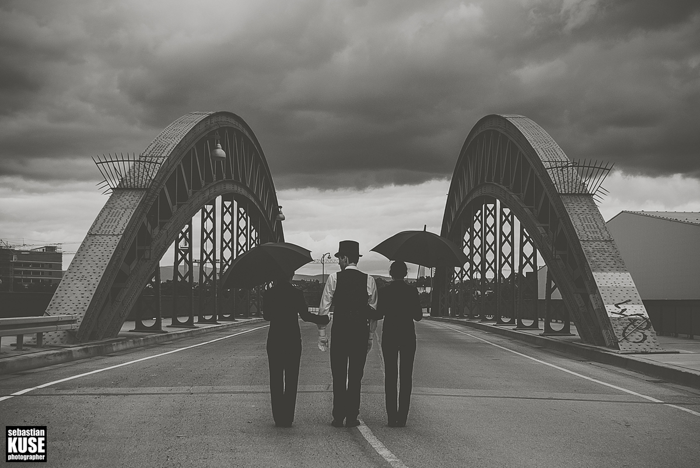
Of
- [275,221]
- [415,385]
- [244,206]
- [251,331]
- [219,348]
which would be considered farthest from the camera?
[275,221]

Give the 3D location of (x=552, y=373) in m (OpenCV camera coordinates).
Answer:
(3.71, 2.56, 13.27)

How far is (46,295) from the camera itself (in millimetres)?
25641

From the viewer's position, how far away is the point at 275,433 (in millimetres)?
7141

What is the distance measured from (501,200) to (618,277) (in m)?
12.2

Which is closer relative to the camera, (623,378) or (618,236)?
(623,378)

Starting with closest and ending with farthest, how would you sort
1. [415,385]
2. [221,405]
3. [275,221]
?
[221,405]
[415,385]
[275,221]

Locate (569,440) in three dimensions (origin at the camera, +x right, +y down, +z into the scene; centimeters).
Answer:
(210, 199, 694)

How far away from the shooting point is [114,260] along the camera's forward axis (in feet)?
60.8

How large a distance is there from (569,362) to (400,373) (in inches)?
373

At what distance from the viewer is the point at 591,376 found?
1292 cm

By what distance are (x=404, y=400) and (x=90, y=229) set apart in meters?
14.0

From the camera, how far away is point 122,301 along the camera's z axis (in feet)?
62.7

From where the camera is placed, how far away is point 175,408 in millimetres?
8531

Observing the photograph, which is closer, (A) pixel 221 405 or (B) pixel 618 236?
(A) pixel 221 405

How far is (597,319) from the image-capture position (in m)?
19.0

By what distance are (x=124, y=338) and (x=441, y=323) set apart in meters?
26.9

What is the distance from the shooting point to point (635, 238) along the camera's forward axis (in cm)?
4625

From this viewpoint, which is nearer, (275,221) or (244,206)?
(244,206)

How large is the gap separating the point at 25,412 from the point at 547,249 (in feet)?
57.7

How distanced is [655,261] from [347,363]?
4007 cm

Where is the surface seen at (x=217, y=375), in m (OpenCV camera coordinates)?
(-2.20, 2.35, 11.98)

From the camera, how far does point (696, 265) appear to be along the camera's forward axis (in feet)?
127
